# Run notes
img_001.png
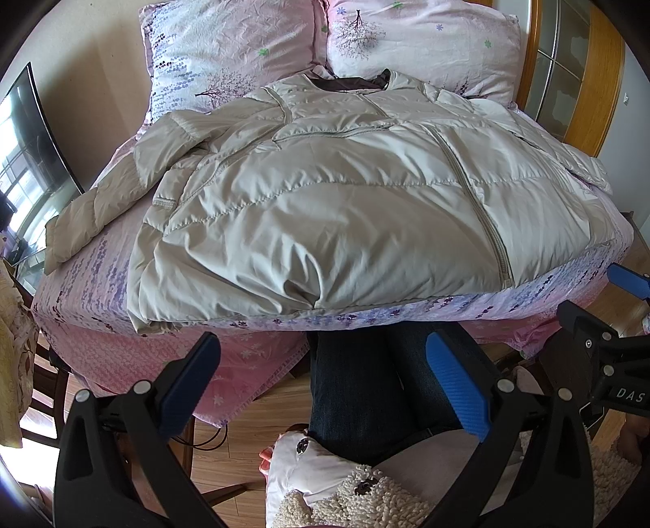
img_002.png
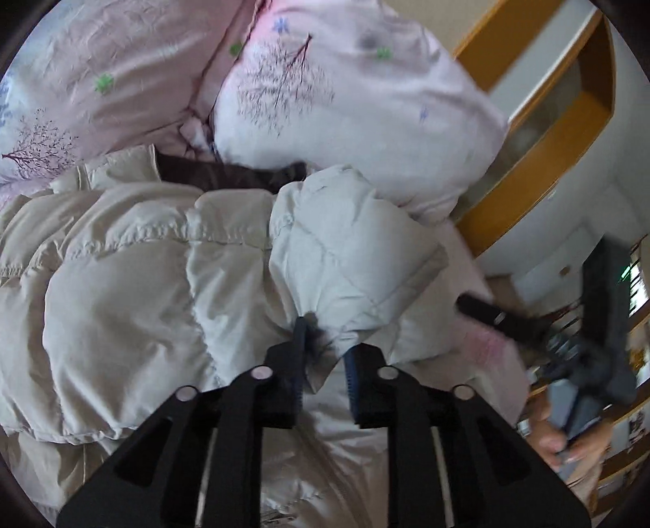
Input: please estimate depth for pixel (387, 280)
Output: around 9.1 centimetres
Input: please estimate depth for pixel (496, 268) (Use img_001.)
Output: around 15.4 centimetres
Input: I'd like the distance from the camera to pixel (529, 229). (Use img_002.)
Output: around 148.2 centimetres
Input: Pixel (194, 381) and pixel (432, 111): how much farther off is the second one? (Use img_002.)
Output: around 19.0 centimetres
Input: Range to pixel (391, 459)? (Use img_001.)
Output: around 23.9 centimetres
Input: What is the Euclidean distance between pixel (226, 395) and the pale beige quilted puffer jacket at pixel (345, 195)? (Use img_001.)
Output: around 50.6 centimetres
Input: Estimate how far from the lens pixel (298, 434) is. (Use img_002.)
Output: around 14.2 centimetres
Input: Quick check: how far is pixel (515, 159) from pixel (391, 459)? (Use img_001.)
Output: around 39.5 centimetres
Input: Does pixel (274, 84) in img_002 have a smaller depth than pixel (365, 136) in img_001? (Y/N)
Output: N
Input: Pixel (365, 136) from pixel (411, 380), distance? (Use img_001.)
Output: around 36.7 centimetres
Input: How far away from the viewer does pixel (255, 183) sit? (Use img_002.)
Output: around 28.9 centimetres
